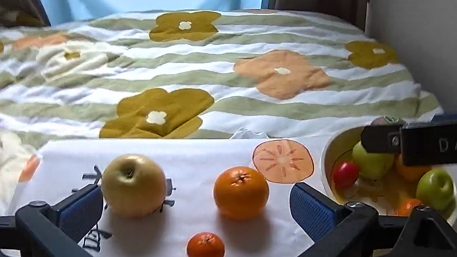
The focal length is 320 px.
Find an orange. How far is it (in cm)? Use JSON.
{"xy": [240, 188], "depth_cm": 31.8}
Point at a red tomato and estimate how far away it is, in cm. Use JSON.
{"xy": [347, 173], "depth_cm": 34.6}
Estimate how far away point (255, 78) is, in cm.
90.1
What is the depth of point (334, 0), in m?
1.409
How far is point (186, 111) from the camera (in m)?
0.790
